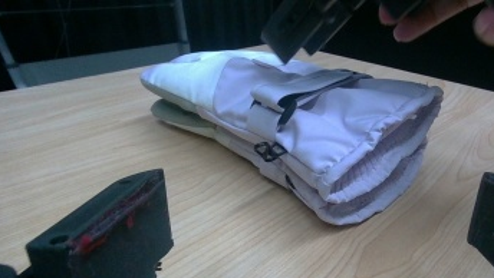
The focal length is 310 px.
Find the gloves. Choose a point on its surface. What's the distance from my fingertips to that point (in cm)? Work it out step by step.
Where the fingertips would meet: pixel (316, 192), depth: about 11.4 cm
Gloves: pixel (309, 135), depth: about 16.9 cm
Forward = object depth - fingertip depth = 16.9 - 11.4 = 5.5 cm
Right of the fingertips: about 0.1 cm
Down from the fingertips: about -2.7 cm
Straight-line distance = sqrt(forward^2 + right^2 + down^2) = sqrt(5.5^2 + 0.1^2 + (-2.7)^2) = 6.1 cm
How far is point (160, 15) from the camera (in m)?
1.36
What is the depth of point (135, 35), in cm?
134.3
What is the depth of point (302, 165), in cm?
16.9
